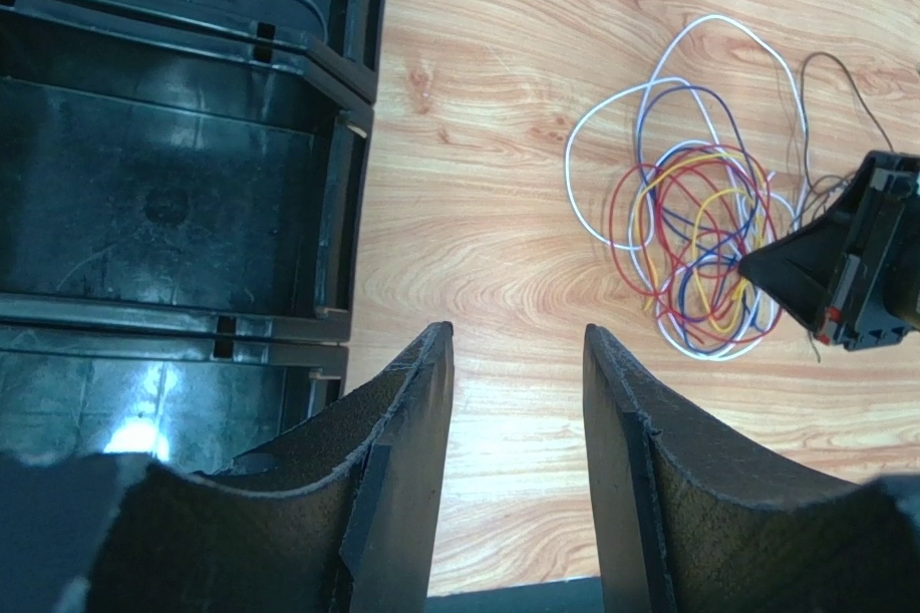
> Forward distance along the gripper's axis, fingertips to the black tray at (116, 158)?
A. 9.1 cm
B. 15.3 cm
B. 15.3 cm
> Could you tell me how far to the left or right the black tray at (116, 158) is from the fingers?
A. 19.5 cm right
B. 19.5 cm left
B. 19.5 cm left
